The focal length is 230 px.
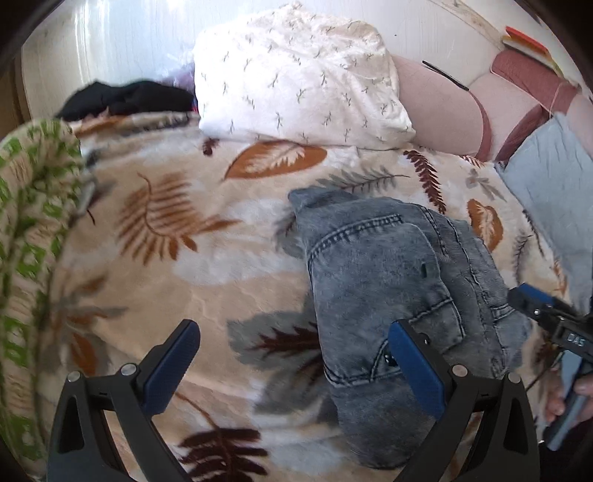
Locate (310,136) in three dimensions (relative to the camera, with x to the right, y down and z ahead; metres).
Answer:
(0.028, -0.189, 0.328)

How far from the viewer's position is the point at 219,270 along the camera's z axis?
199mm

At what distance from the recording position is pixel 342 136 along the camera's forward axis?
13.47 inches

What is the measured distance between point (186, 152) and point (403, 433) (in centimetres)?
41.7

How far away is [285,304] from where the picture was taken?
189 mm

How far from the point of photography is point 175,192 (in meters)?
0.253

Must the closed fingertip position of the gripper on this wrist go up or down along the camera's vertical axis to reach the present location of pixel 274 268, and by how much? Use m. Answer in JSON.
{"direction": "up", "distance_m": 0.023}

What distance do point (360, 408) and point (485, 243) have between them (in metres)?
0.326

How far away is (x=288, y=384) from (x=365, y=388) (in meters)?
0.058

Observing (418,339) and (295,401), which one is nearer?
(418,339)

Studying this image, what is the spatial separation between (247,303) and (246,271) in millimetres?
32

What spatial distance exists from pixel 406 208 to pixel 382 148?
0.841 ft

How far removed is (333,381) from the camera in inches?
5.16

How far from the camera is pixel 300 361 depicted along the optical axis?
0.161 metres

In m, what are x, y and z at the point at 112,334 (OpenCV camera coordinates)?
(-0.156, 0.069, 0.143)

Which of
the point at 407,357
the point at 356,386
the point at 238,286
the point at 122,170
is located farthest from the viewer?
the point at 122,170

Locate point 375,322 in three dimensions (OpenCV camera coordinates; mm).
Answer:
(54, 44, 138)

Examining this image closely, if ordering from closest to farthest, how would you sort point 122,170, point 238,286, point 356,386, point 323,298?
point 356,386, point 323,298, point 238,286, point 122,170

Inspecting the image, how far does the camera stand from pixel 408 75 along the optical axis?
0.352 m

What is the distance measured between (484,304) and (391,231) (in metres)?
0.118

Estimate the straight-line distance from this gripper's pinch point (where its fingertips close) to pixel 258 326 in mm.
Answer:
56

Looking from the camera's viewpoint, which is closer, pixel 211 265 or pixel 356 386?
pixel 356 386

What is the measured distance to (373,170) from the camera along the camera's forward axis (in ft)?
1.074

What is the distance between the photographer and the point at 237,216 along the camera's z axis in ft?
0.788

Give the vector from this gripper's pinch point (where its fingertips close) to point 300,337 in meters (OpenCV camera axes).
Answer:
(0.007, 0.031, 0.043)

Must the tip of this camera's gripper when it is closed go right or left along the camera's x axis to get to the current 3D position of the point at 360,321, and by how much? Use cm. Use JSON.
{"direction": "right", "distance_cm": 4.5}

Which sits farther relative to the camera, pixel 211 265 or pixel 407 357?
pixel 211 265
